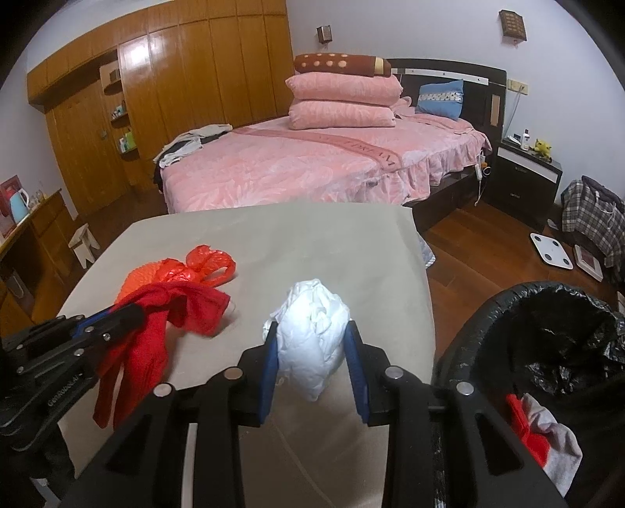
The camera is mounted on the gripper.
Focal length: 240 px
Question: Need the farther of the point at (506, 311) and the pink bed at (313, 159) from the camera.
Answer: pink bed at (313, 159)

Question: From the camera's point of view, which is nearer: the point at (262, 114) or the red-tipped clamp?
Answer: Not in this picture.

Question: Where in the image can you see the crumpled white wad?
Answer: (313, 331)

